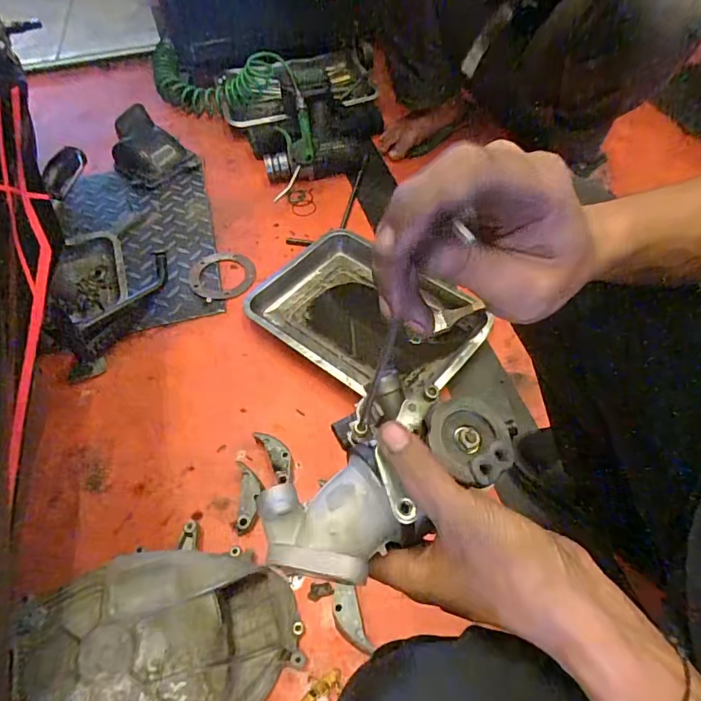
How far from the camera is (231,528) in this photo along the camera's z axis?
0.584m

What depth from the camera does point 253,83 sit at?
113.1 cm

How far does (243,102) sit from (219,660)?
1.168m

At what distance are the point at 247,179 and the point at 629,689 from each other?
1035mm

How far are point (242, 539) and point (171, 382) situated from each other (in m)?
0.276

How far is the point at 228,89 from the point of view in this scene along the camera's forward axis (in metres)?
1.130

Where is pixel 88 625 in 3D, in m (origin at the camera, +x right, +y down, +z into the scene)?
(-0.251, 0.263, 0.444)

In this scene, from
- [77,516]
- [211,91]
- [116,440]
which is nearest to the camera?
[77,516]

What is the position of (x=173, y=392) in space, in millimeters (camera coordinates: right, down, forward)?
(-271, 64, 714)

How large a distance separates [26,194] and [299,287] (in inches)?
16.86

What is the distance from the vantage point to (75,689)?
0.416 metres

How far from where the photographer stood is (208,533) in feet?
1.905

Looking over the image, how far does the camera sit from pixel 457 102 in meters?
1.058

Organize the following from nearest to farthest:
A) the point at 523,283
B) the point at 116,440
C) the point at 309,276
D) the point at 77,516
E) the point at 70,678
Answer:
1. the point at 523,283
2. the point at 70,678
3. the point at 77,516
4. the point at 116,440
5. the point at 309,276

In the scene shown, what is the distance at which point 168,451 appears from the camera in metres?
0.659

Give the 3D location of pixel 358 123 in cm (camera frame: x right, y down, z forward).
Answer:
(2.0, -54.7, 111.8)

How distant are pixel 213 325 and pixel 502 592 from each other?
2.189 ft

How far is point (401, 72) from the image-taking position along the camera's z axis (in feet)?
3.655

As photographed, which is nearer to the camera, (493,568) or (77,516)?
(493,568)

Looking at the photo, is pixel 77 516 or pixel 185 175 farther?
pixel 185 175

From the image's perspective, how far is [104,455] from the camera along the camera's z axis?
65.4 centimetres

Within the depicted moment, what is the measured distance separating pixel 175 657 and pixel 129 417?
0.353 m

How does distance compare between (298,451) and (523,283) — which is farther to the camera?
(298,451)
